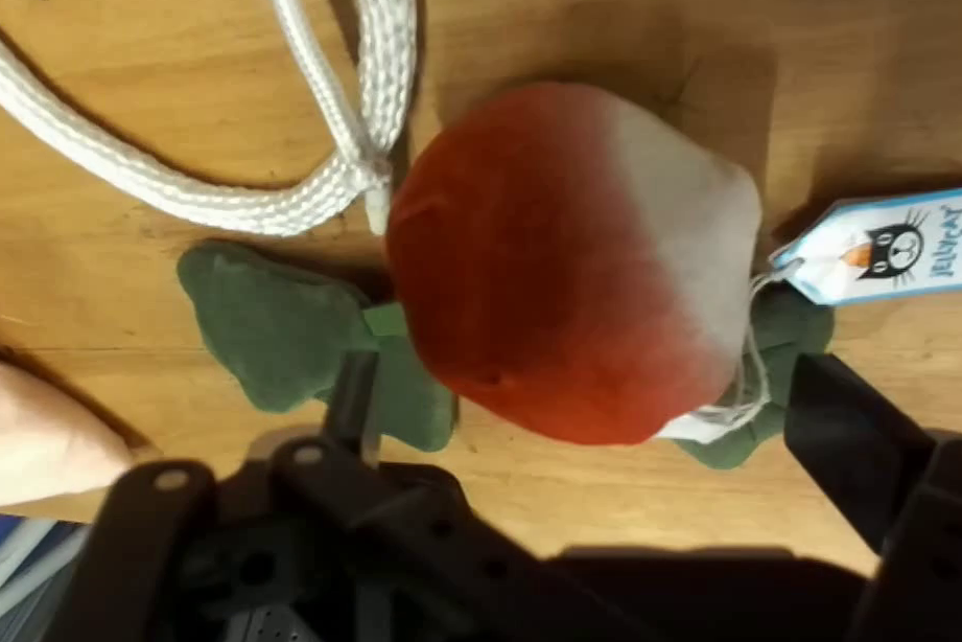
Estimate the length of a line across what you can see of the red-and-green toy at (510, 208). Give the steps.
Physical span: about 6.9 cm
Edges: (498, 414), (518, 88)
Apparent span = sqrt((518 - 498)^2 + (414 - 88)^2) = 327 px
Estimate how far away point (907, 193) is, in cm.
18.6
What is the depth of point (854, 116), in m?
0.177
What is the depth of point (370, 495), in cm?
10.2
